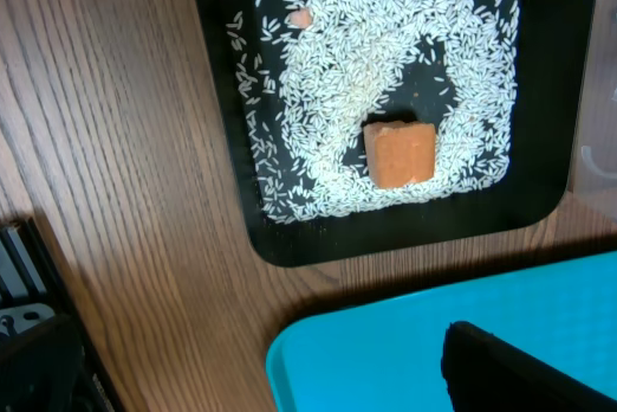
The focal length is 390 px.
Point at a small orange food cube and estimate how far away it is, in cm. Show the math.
Pixel: (398, 141)
Edge pixels: (367, 157), (434, 151)
Size in the image = √((434 - 367)² + (157 - 151)²) = 67 px
True size ≈ 3.9 cm
Depth = focal length × true size / size in the image = 390 × 3.9 / 67 = 22.7 cm
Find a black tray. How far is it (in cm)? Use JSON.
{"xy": [506, 206], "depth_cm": 26.2}
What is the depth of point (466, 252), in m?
0.284
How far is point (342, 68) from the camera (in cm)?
22.4
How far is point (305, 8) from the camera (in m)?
0.211
